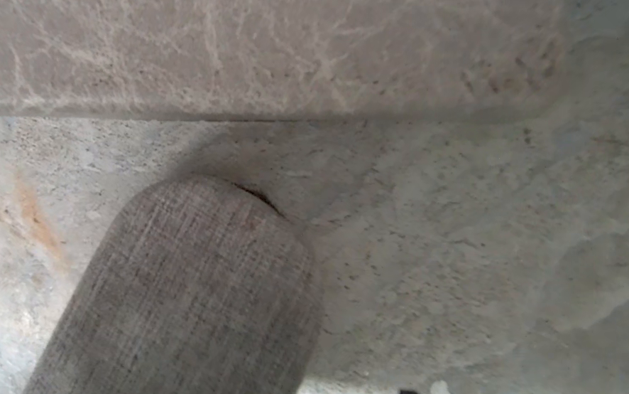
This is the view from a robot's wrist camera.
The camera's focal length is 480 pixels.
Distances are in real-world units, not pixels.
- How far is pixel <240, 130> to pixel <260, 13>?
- 0.043 m
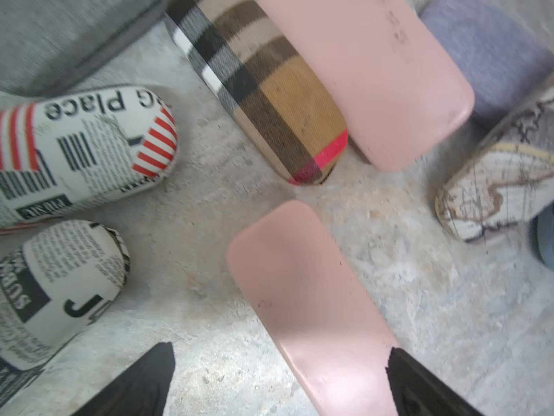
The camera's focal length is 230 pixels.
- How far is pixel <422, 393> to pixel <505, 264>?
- 0.199 m
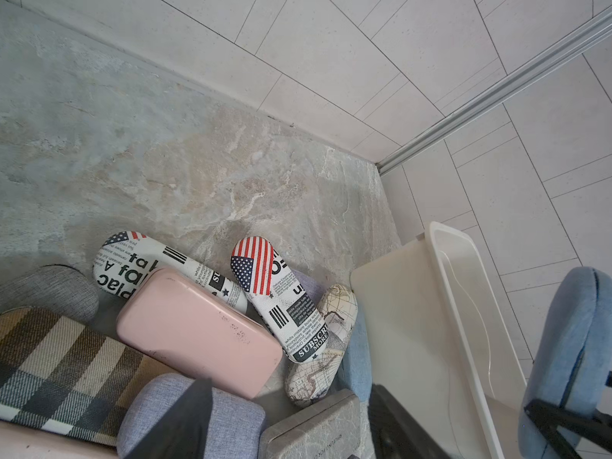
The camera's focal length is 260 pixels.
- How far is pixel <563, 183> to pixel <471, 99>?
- 0.255 m
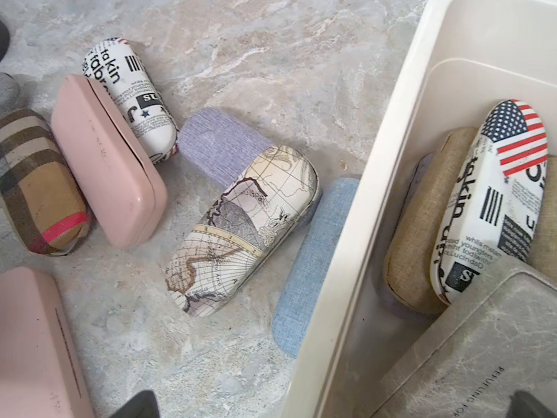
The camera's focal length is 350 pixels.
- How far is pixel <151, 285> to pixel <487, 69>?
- 0.334 m
